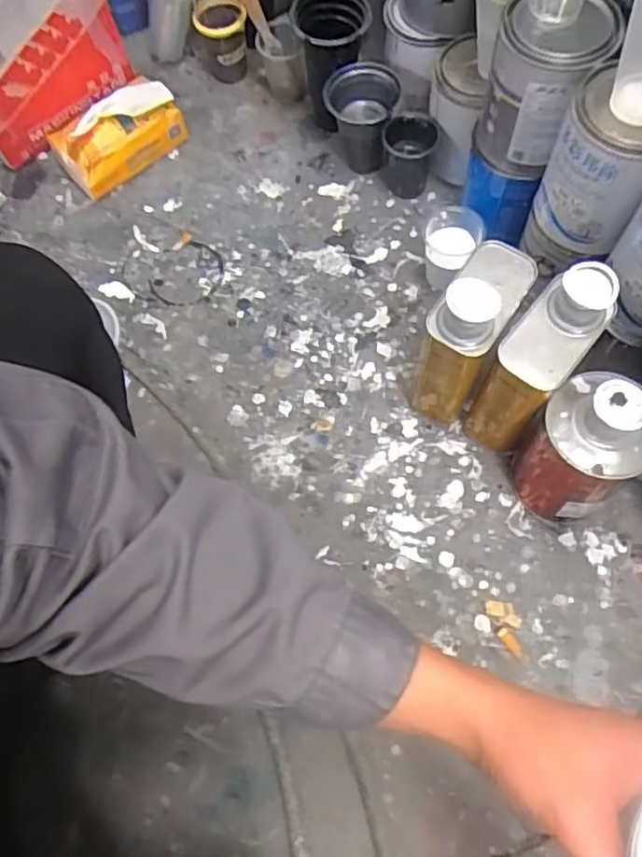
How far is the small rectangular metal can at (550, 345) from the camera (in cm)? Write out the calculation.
Edges: (607, 265), (470, 437)
Physical size ≈ 21.2 cm
Size in pixels = √((607 − 470)² + (437 − 265)²) = 220 px
Focal length ≈ 660 px
Distance from the camera = focal length × physical size / size in pixels = 660 × 21.2 / 220 = 63.6 cm
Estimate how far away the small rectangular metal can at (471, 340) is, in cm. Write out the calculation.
Edges: (511, 246), (417, 412)
Physical size ≈ 18.9 cm
Size in pixels = √((511 − 417)² + (412 − 246)²) = 191 px
Distance from the camera = focal length × physical size / size in pixels = 660 × 18.9 / 191 = 65.3 cm
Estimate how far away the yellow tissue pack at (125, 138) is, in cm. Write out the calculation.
Edges: (64, 170), (174, 99)
Physical size ≈ 17.1 cm
Size in pixels = √((174 − 64)² + (170 − 99)²) = 131 px
Distance from the camera = focal length × physical size / size in pixels = 660 × 17.1 / 131 = 86.2 cm
